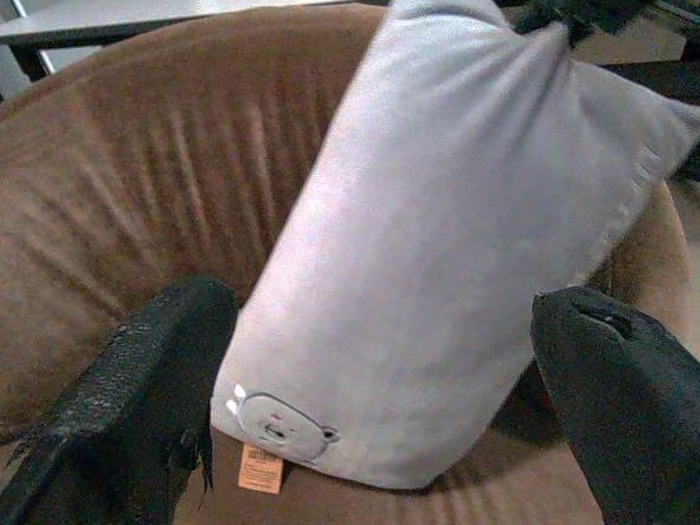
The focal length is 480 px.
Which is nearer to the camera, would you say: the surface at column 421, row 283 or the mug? no mug visible
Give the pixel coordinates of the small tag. column 260, row 468
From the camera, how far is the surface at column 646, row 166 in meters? 0.343 meters
